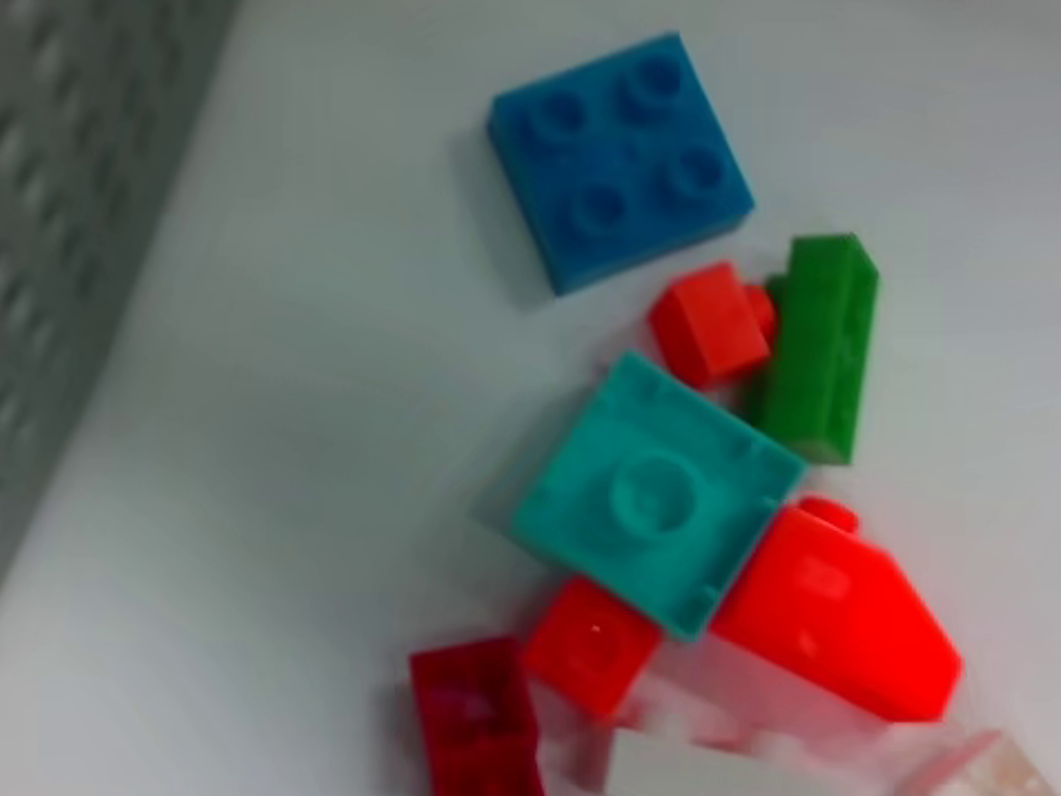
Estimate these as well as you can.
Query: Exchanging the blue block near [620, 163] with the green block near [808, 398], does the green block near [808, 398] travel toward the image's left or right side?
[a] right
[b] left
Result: b
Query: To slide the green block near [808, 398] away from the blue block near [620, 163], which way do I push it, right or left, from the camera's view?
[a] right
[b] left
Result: a
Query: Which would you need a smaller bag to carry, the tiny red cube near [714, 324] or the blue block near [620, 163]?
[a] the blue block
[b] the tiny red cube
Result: b
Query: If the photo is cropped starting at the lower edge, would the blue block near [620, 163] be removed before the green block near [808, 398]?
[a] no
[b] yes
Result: a
